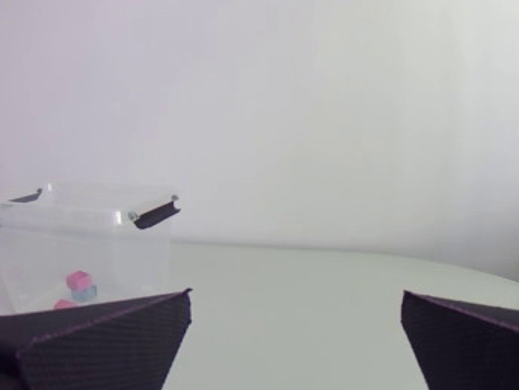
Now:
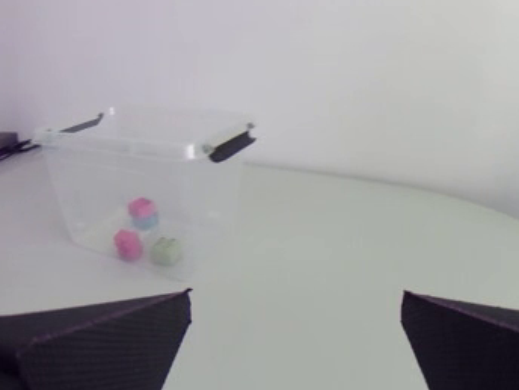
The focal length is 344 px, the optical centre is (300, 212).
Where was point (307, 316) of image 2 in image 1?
[241, 373]
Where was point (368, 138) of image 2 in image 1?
[293, 206]
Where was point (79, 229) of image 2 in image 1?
[21, 300]
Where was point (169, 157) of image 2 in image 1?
[100, 224]
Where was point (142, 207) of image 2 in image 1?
[80, 280]
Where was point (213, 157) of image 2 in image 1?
[138, 224]
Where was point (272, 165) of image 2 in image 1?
[197, 241]
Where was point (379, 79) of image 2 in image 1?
[299, 149]
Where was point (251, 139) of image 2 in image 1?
[175, 210]
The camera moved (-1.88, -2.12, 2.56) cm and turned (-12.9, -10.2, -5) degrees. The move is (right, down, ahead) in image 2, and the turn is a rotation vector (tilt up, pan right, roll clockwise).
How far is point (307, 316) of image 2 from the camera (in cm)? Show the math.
In image 1: (241, 373)
Lens distortion: too large to triangulate
Depth ~ 36.8 cm
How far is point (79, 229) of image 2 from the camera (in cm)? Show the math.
In image 1: (21, 300)
Lens distortion: too large to triangulate
Depth ~ 41.8 cm
